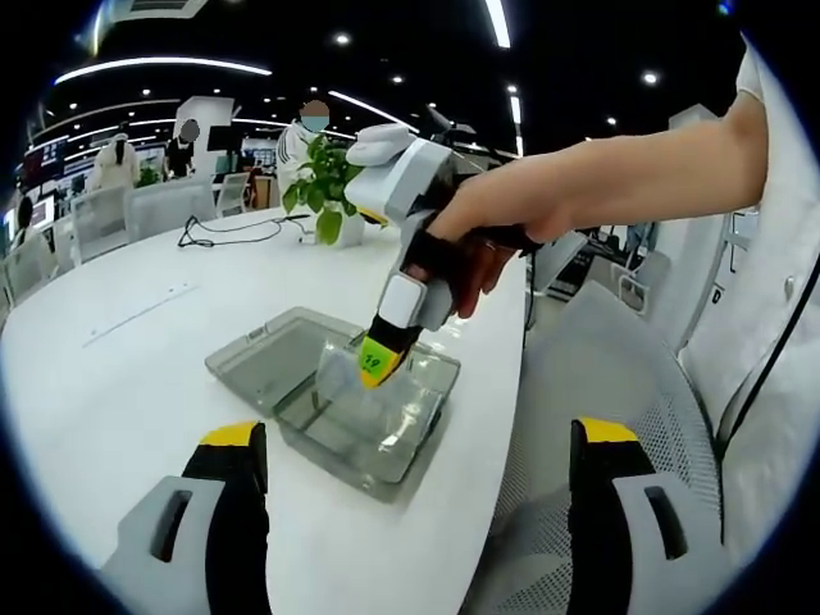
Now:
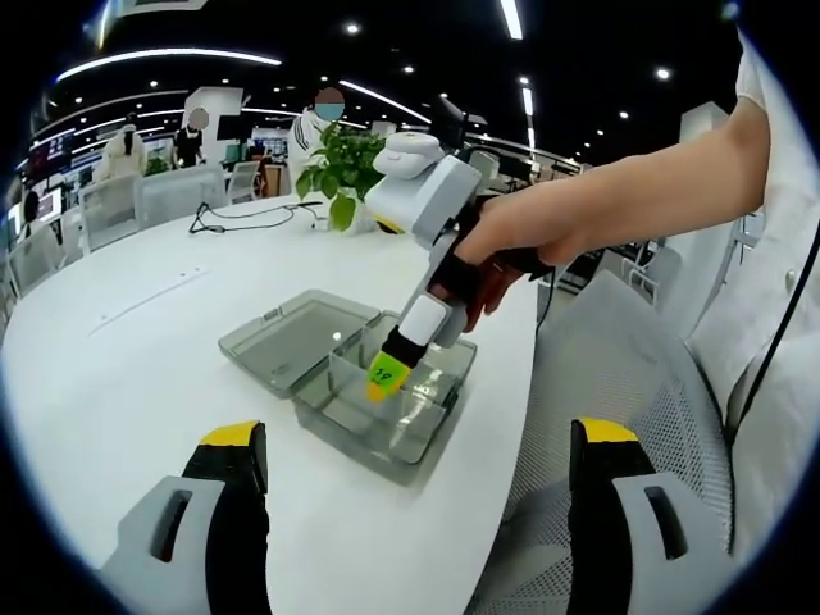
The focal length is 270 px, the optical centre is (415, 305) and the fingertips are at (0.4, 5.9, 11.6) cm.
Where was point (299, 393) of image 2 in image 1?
[282, 414]
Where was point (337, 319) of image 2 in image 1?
[322, 337]
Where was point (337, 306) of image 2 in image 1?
[322, 324]
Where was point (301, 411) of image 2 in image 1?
[285, 431]
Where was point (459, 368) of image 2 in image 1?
[443, 385]
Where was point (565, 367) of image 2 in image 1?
[553, 378]
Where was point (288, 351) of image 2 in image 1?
[274, 370]
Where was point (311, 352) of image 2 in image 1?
[296, 371]
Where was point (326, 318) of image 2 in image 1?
[310, 336]
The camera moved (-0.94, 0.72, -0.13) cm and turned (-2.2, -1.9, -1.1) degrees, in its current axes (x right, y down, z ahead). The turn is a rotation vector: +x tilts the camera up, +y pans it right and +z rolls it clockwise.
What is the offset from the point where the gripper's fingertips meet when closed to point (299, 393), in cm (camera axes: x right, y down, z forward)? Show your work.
Same point in image 1: (282, 414)
Lens distortion: too large to triangulate
Depth ≈ 20.2 cm
Right of the camera ≈ -9.7 cm
Down from the camera ≈ 7.3 cm
Offset = (right, down, depth) - fingertips = (-9.7, 7.3, 20.2) - (0.4, 5.9, 11.6) = (-10.1, 1.4, 8.6) cm
If I closed now, would that point be between the fingertips? no
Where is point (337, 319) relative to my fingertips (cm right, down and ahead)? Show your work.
Same point in image 1: (322, 337)
Lens distortion: small
Without the rotation = (322, 337) rotated by (2.2, 1.9, 1.1) degrees = (332, 325)
Shift in y = 325 - 319 = 6 px, too small to triangulate
Depth ≈ 32.0 cm
Right of the camera ≈ -9.5 cm
Down from the camera ≈ 1.7 cm
Offset = (right, down, depth) - fingertips = (-9.5, 1.7, 32.0) - (0.4, 5.9, 11.6) = (-9.9, -4.2, 20.4) cm
If I closed now, would that point be between the fingertips? no
